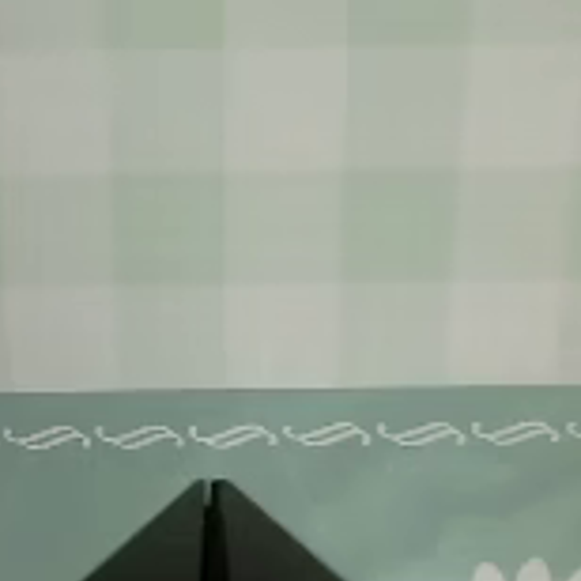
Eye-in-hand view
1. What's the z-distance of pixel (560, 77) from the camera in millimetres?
The camera is 314 mm from pixel (560, 77).
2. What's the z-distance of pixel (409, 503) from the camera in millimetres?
The camera is 355 mm from pixel (409, 503).
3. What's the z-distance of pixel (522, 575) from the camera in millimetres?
The camera is 368 mm from pixel (522, 575).
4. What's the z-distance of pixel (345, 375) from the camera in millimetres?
The camera is 337 mm from pixel (345, 375).
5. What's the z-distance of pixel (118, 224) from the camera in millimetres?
The camera is 312 mm from pixel (118, 224).
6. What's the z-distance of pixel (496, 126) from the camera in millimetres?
The camera is 317 mm from pixel (496, 126).
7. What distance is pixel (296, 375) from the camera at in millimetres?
Depth: 335 mm.
